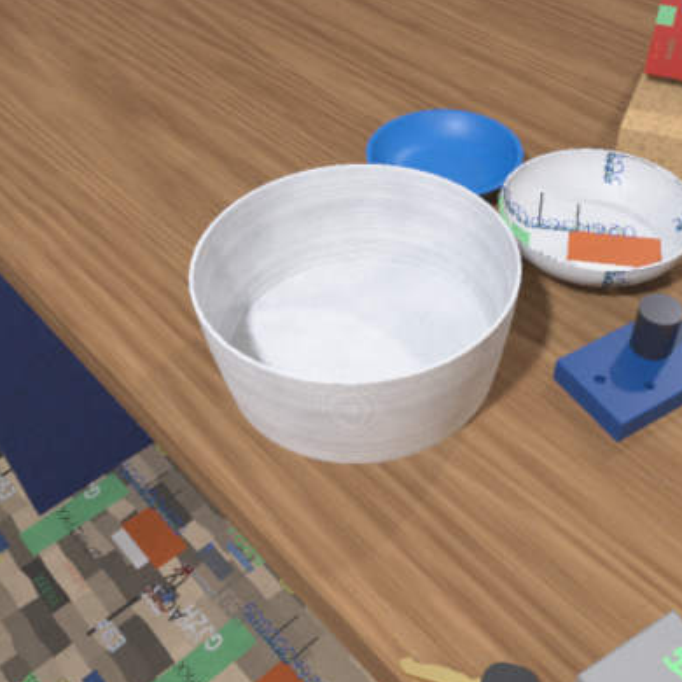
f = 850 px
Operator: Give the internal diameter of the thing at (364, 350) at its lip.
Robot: 13.7 cm
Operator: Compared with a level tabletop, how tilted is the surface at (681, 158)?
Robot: 90°
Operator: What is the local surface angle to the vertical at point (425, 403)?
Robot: 6°
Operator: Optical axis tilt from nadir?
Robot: 44°
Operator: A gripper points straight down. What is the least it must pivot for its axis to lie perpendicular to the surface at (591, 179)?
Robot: 49°
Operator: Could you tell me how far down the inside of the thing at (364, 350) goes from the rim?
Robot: 5.4 cm
